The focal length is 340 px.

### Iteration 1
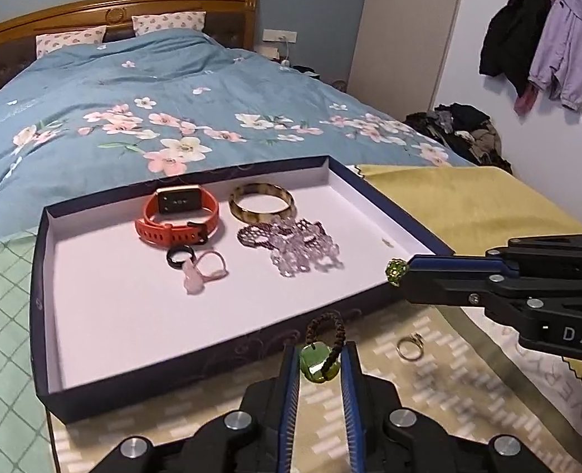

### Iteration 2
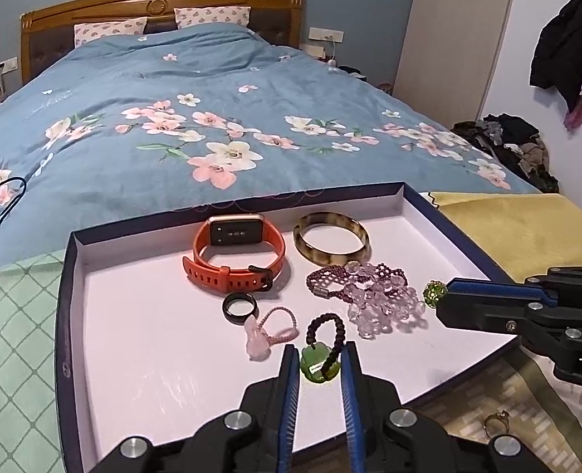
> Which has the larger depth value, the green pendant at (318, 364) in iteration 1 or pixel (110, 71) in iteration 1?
pixel (110, 71) in iteration 1
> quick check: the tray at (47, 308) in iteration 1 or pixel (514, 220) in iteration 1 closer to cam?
the tray at (47, 308) in iteration 1
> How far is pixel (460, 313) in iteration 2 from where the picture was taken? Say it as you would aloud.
fifteen centimetres
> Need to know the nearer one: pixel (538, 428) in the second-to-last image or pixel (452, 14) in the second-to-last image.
pixel (538, 428) in the second-to-last image
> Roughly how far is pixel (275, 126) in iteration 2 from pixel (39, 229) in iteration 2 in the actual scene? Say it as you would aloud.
fifty-seven centimetres
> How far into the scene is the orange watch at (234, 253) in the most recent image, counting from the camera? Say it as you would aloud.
twenty-six centimetres
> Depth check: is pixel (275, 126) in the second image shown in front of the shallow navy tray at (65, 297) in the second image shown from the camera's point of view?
no
